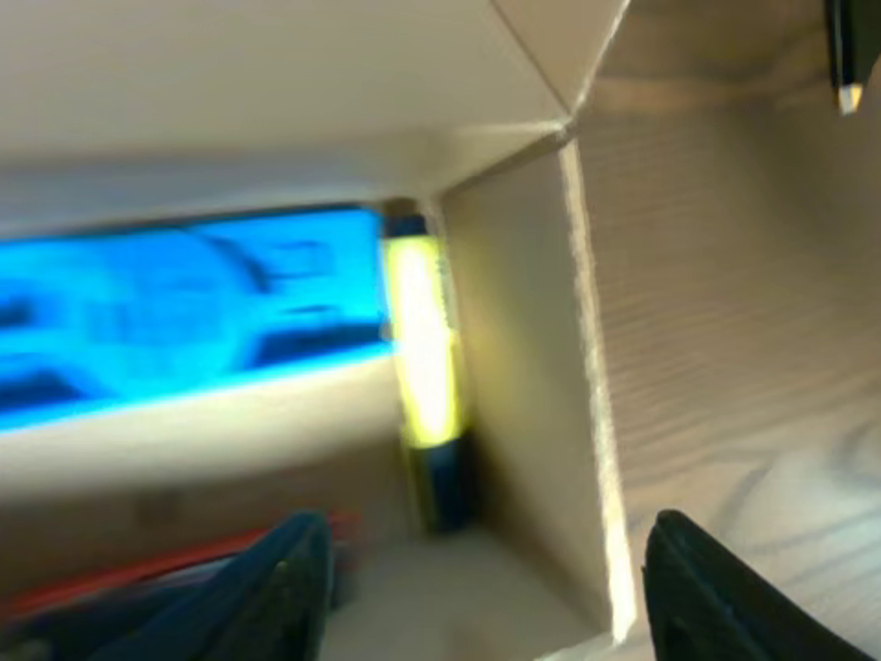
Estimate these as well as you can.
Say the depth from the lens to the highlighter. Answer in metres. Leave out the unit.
0.214
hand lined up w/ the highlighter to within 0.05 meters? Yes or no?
yes
